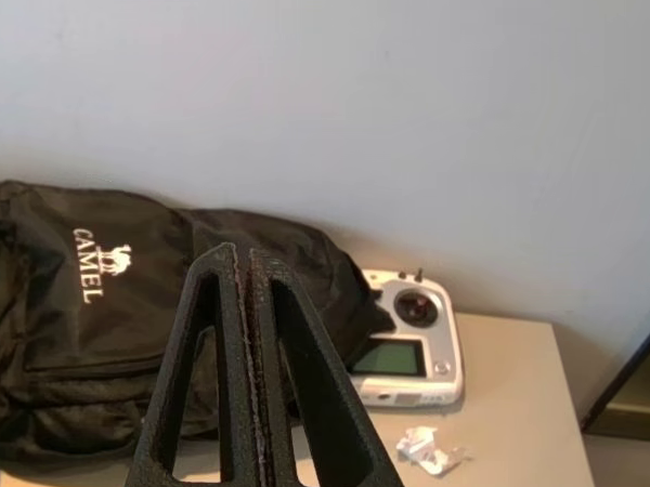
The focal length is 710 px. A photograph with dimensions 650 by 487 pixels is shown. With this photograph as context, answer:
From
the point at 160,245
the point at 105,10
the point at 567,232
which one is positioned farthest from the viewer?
the point at 567,232

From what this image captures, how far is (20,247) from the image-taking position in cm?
66.0

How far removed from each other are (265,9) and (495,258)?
1.237ft

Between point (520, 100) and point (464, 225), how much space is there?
0.152m

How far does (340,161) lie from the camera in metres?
0.717

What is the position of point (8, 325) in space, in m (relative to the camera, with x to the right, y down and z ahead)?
(-0.301, 0.077, 0.626)

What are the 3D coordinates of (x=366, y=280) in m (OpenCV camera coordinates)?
(0.038, 0.039, 0.734)

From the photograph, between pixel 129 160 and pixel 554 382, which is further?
pixel 554 382

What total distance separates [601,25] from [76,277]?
48.9 cm

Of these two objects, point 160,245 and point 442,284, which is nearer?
point 160,245

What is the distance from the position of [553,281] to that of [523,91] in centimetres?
25.6

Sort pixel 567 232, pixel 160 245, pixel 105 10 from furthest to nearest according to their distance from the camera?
pixel 567 232 > pixel 160 245 > pixel 105 10

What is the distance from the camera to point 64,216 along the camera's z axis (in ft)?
2.193

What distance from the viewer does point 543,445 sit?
74.4 centimetres

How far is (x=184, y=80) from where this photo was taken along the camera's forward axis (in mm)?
649

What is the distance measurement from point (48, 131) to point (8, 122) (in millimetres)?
41

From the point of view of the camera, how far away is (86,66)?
633mm

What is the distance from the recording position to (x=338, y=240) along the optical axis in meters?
0.793

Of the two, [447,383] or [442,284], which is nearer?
[447,383]

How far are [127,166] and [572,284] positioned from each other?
50.4 cm

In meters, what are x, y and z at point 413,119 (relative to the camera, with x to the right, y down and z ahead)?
(0.076, -0.113, 0.686)

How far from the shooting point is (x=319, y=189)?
0.741m

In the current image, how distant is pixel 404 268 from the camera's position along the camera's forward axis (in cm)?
82.3
